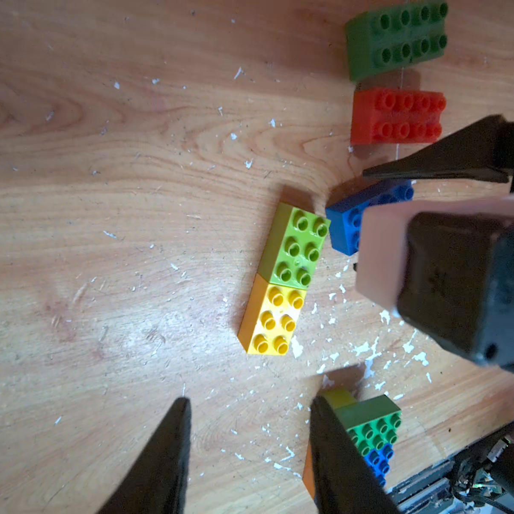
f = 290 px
With the gripper heading straight on, would it pass within 1.6 cm of the lime brick near 298,232?
=> No.
is the gripper's straight-ahead path more than 2 cm wide of the yellow brick near 276,302?
=> Yes.
What displacement of the dark green brick near 395,38, in camera-frame left/right, up/down and forward/back, would make it coincide with the yellow brick near 276,302? Report lengths in centimetres. Count right and up and forward as positive.
=> -7.1, -15.2, +1.6
Does a leftward translation of the gripper move it away from the red studded plastic brick near 392,115?
=> Yes.
